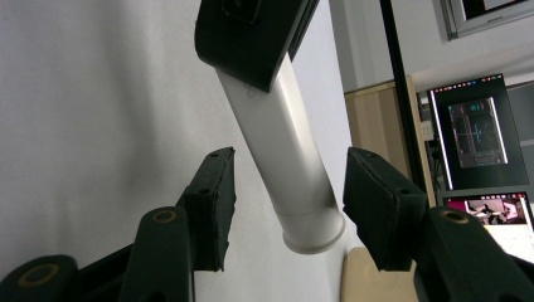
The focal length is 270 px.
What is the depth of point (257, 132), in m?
0.09
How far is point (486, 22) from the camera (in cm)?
115.8
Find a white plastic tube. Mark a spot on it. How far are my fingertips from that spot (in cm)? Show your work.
Where the fingertips would meet: pixel (288, 166), depth ~ 11.2 cm
White plastic tube: pixel (271, 116), depth ~ 8.3 cm
Forward = object depth - fingertip depth = 8.3 - 11.2 = -2.9 cm
Right of the fingertips ~ -0.7 cm
Down from the fingertips ~ -1.7 cm
Straight-line distance = sqrt(forward**2 + right**2 + down**2) = sqrt((-2.9)**2 + (-0.7)**2 + (-1.7)**2) = 3.4 cm
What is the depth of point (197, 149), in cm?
13.5
